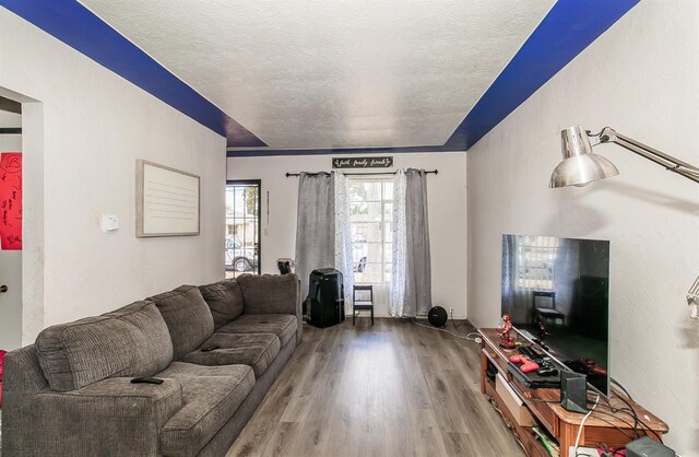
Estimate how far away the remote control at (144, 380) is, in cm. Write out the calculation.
Edges: (131, 379), (163, 381)
Actual size across the line of sight ≈ 17.2 cm
Size in the image = √((163 - 131)² + (381 - 379)²) = 32 px
Focal length ≈ 340 px
Depth = focal length · actual size / size in the image = 340 · 17.2 / 32 = 182.8 cm
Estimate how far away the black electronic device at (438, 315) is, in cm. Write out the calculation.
Edges: (437, 305), (437, 327)
Actual size across the line of sight ≈ 30.7 cm
Size in the image = 327 - 305 = 22 px
Depth = focal length · actual size / size in the image = 340 · 30.7 / 22 = 474.5 cm
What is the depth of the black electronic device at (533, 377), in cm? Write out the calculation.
Edges: (508, 370), (560, 379)
Actual size across the line of sight ≈ 29.1 cm
Size in the image = √((560 - 508)² + (379 - 370)²) = 53 px
Depth = focal length · actual size / size in the image = 340 · 29.1 / 53 = 186.7 cm
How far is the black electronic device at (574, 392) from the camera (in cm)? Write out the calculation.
Edges: (573, 371), (573, 412)
Actual size across the line of sight ≈ 19.1 cm
Size in the image = 412 - 371 = 41 px
Depth = focal length · actual size / size in the image = 340 · 19.1 / 41 = 158.4 cm
